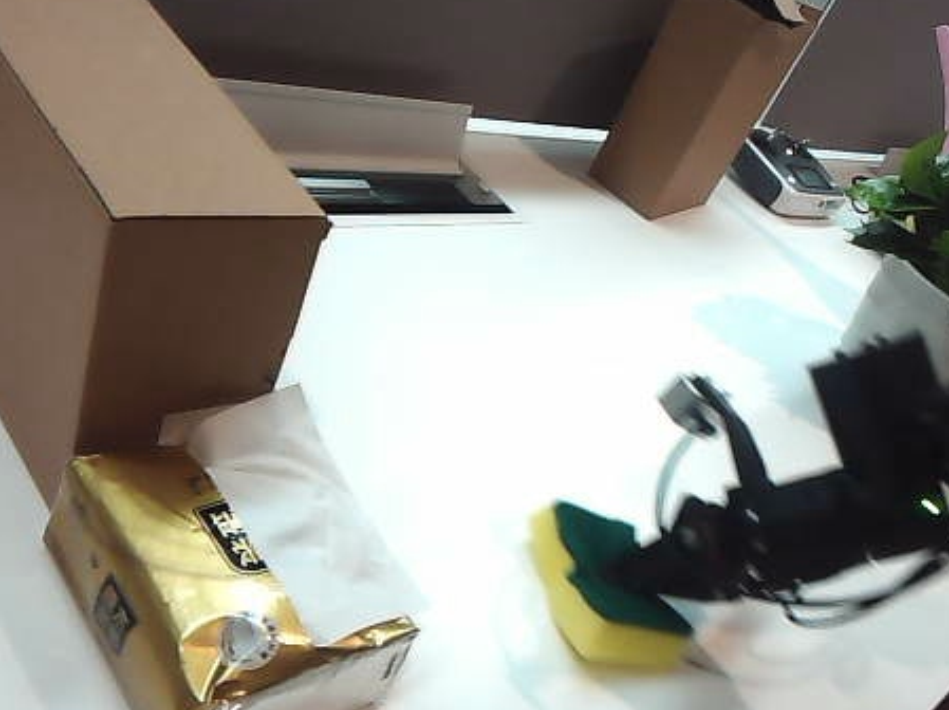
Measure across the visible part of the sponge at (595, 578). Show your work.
Real span ≈ 10.7 cm
Edge pixels: (553, 506), (647, 666)
Span in pixels = √((647 - 553)² + (666 - 506)²) = 186 px
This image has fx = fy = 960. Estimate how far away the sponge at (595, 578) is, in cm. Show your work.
Distance = focal length · real span / span in pixels = 960 · 10.7 / 186 = 55.2 cm
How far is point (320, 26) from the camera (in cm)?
80.0
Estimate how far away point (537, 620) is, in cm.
53.8
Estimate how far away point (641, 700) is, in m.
0.529
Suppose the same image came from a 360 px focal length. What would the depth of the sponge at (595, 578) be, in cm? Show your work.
Distance = focal length · real span / span in pixels = 360 · 10.7 / 186 = 20.7 cm
